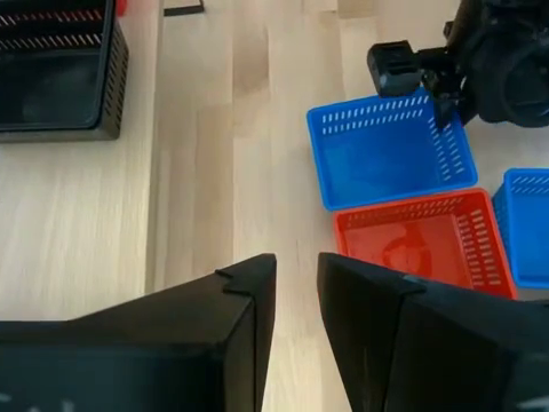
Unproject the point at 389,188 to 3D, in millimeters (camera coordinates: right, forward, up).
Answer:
(136, 443, 21)

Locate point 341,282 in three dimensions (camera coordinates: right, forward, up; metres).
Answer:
(0.016, 0.088, -0.018)

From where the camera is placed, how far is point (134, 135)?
319 millimetres

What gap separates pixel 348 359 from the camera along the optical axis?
86mm

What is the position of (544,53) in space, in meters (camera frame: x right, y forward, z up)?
(0.197, 0.275, 0.111)

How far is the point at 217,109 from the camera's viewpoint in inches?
19.18

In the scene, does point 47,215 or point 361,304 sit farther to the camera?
point 47,215

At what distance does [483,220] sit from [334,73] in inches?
9.94

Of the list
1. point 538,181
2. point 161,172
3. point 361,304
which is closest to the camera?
point 361,304

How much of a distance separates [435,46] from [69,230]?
0.478 m

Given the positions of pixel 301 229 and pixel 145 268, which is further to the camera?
pixel 301 229

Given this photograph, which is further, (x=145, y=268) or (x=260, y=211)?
(x=260, y=211)

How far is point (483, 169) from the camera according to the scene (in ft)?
1.448

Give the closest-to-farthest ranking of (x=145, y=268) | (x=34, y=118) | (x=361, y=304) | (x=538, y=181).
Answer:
(x=361, y=304)
(x=145, y=268)
(x=34, y=118)
(x=538, y=181)

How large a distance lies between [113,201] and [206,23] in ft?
1.101

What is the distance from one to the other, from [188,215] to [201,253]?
0.167 ft

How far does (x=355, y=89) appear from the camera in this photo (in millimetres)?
478

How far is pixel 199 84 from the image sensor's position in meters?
0.499

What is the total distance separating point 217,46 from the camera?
1.675ft

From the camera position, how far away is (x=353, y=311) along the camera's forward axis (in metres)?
0.082

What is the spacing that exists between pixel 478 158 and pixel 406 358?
450 millimetres

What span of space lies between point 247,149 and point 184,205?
4.17 inches

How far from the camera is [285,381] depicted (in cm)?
40.1
